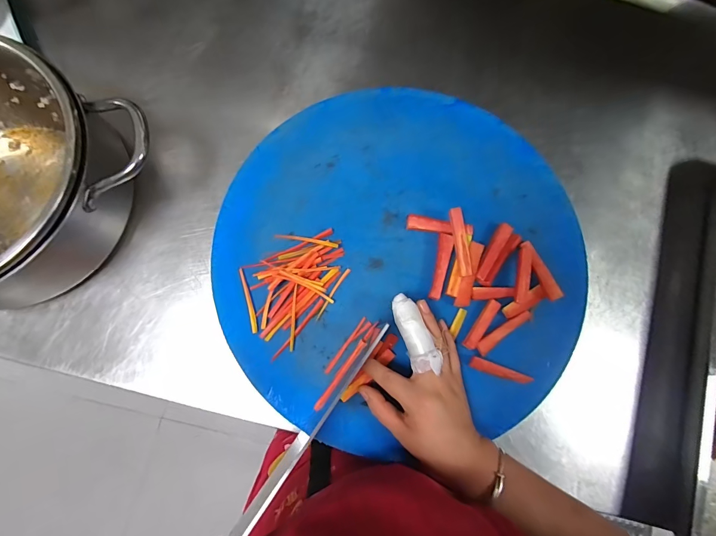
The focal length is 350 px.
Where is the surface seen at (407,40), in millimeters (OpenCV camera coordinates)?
(77, -353, 541)

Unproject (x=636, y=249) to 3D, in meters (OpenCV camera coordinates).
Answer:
(0.399, -0.027, 0.499)

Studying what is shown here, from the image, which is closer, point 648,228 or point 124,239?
point 124,239

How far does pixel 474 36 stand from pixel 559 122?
182 millimetres

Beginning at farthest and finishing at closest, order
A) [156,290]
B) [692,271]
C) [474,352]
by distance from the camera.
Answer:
[692,271], [156,290], [474,352]

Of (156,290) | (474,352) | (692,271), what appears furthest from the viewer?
(692,271)

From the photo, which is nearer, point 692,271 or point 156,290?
point 156,290

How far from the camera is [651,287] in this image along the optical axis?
487 millimetres

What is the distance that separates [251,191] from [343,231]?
11.3cm

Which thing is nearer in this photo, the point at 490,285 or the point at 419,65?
the point at 490,285

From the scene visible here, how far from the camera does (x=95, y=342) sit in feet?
1.418

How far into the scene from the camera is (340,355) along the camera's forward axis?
37.0 centimetres

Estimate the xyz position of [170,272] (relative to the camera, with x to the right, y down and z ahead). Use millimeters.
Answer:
(-243, 6, 450)

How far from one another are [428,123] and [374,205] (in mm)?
123

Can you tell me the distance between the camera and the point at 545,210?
1.318 ft

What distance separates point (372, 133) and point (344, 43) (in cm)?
21.8

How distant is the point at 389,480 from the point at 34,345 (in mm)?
452

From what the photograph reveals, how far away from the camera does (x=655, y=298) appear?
1.591 feet

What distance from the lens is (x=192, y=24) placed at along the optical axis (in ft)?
1.626

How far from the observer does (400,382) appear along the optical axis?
326mm

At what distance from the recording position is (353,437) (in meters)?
0.358

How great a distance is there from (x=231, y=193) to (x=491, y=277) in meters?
0.305

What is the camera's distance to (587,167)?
52.0 cm
